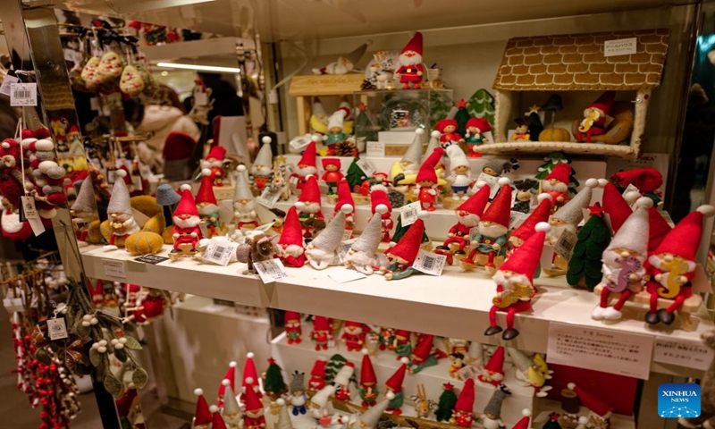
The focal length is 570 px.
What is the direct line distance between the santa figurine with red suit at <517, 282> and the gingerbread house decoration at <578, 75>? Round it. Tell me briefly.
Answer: Somewhere around 43 cm.
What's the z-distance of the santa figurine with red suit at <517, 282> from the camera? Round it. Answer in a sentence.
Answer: It's 65 cm away.
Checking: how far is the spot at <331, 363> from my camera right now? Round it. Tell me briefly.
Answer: Roughly 114 cm from the viewpoint.
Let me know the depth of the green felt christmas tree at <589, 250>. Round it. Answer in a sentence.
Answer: The camera is 70 cm from the green felt christmas tree at <589, 250>.
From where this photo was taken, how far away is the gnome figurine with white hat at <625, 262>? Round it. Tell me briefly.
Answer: Approximately 63 cm.
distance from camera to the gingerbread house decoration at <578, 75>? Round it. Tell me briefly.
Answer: About 91 cm.
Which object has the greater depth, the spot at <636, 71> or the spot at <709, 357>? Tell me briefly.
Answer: The spot at <636, 71>.
